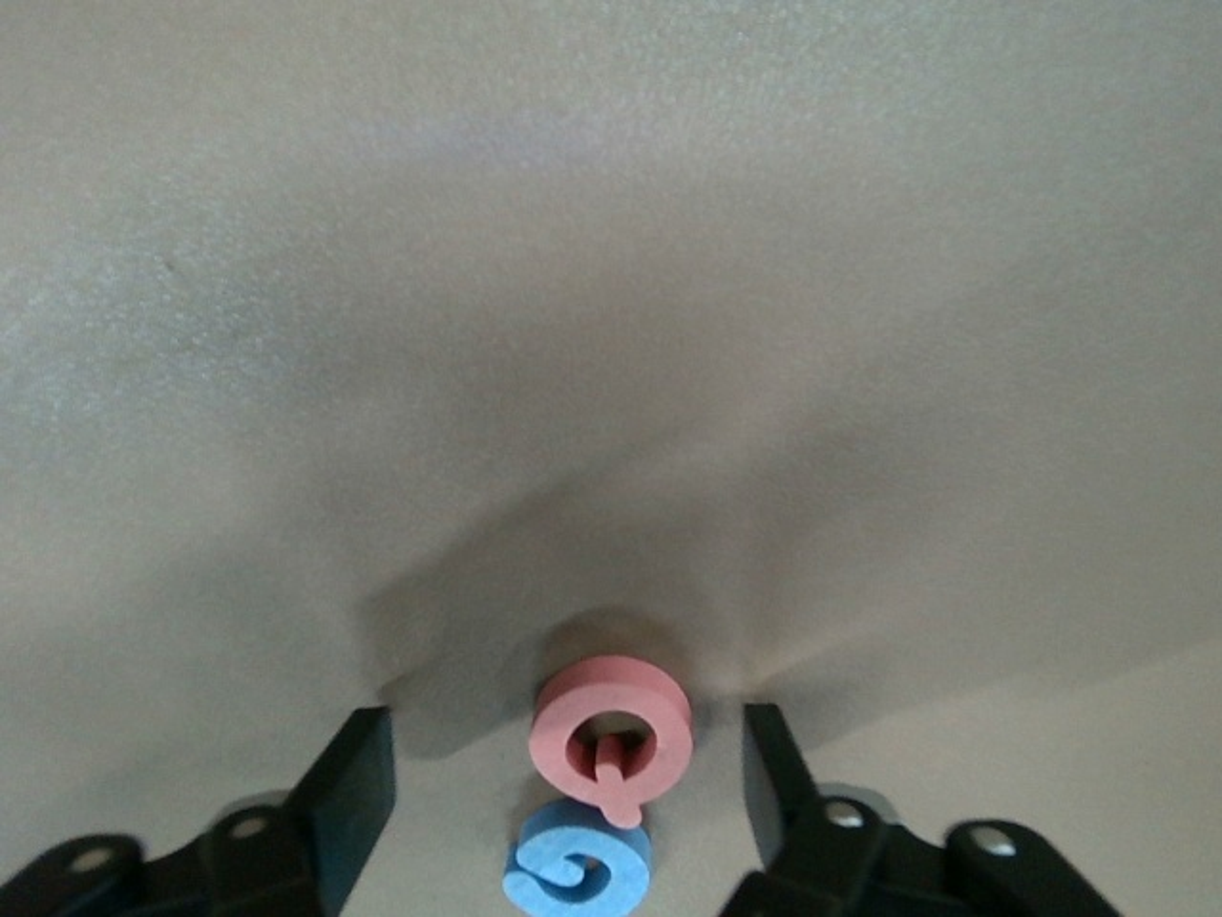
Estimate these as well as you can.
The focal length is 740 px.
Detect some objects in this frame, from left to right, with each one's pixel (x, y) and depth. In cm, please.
1. blue foam number: [569, 860]; 15.6 cm
2. pink foam letter: [615, 780]; 14.6 cm

